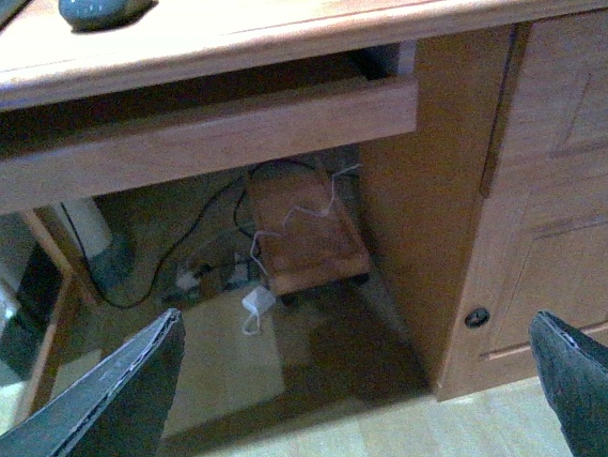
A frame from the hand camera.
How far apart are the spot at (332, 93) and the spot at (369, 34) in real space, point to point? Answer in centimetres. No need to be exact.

About 5 centimetres.

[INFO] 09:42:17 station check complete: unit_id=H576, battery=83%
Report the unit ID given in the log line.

The unit ID is H576.

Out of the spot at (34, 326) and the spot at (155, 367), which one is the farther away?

The spot at (34, 326).

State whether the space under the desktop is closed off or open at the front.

Open at the front

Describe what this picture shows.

A wooden desk stands on a pale floor with cables, a white adapter and a low wooden stand beneath it, and two dark gripper fingers show at the bottom corners.

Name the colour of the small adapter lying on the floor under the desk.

The adapter is white.

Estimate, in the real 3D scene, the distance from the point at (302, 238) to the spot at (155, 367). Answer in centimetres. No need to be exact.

About 101 centimetres.

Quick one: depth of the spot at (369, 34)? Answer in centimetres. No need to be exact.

About 32 centimetres.

